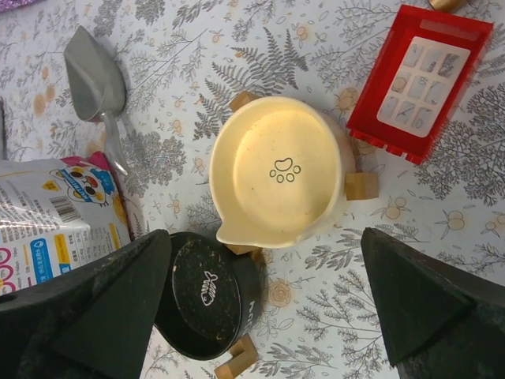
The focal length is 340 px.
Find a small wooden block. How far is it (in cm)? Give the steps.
Location: (360, 181)
Edges: (361, 173), (361, 199)
Size in the image = 199 - 173 = 26 px
Physical size ≈ 2.0 cm
Depth = focal length * physical size / size in the image = 340 * 2.0 / 26 = 26.2 cm
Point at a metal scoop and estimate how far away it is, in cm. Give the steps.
Location: (93, 71)
Edges: (86, 30), (113, 166)
Size in the image = sqrt((113 - 86)^2 + (166 - 30)^2) = 139 px
Physical size ≈ 18.9 cm
Depth = focal length * physical size / size in the image = 340 * 18.9 / 139 = 46.2 cm
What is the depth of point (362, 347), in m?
0.30
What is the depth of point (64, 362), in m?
0.07
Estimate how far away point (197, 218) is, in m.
0.40
